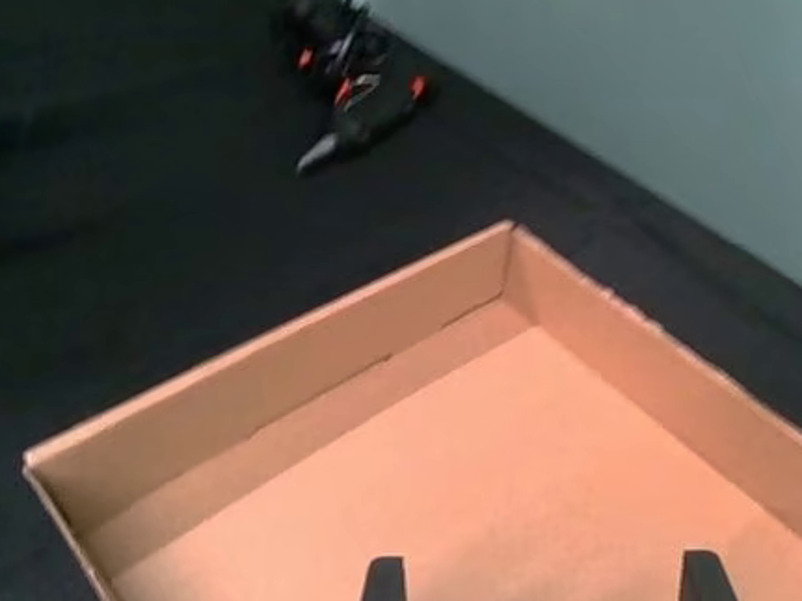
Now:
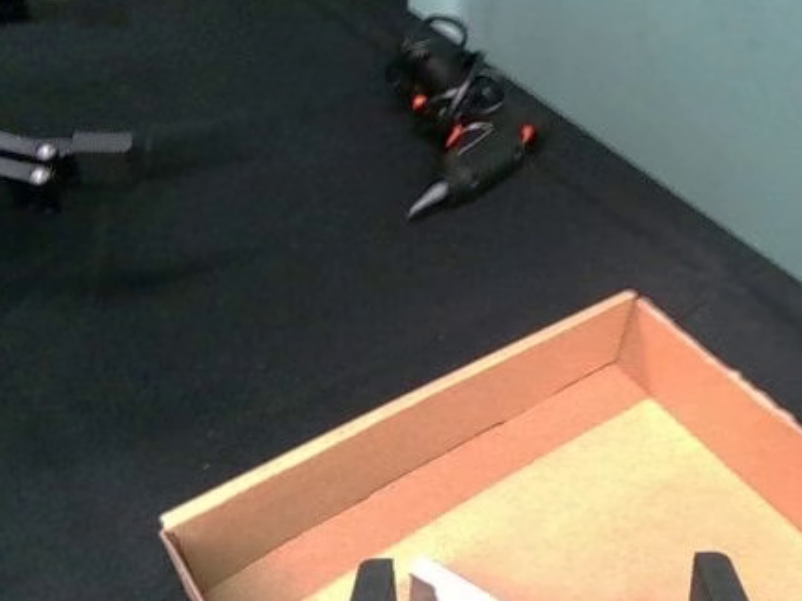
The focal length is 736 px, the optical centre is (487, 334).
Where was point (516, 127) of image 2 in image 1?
[405, 81]
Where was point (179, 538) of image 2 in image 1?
[46, 476]
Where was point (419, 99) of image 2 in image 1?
[305, 57]
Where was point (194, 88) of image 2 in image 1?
[76, 57]
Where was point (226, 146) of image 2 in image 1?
[110, 111]
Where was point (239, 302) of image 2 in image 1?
[122, 260]
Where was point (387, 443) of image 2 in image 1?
[265, 377]
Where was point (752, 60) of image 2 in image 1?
[650, 13]
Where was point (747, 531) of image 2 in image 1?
[627, 441]
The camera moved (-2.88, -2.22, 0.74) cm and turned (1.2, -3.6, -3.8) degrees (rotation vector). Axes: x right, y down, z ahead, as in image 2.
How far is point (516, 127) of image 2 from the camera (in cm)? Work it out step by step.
Same point in image 1: (405, 81)
Lens distortion: small
Without the rotation = (405, 81) rotated by (-1.2, 3.6, 3.8) degrees = (468, 96)
Shift in x = 468 − 516 = -48 px
Pixels from centre = 468 − 487 = -19 px
Depth = (focal length × move right − pixels from centre × move ahead) ÷ shift = (736 × (-2.88) − (-19) × 0.74) ÷ (-48) = (-2119.68 − (-14.06)) ÷ (-48) = -2105.62 ÷ (-48) = 43.9 cm
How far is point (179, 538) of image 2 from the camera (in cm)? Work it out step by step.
Same point in image 1: (46, 476)
Lens distortion: small
Without the rotation = (46, 476) rotated by (-1.2, 3.6, 3.8) degrees = (97, 460)
Shift in x = 97 − 179 = -82 px
Pixels from centre = 97 − 487 = -390 px
Depth = (focal length × move right − pixels from centre × move ahead) ÷ shift = (736 × (-2.88) − (-390) × 0.74) ÷ (-82) = (-2119.68 − (-288.6)) ÷ (-82) = -1831.08 ÷ (-82) = 22.3 cm
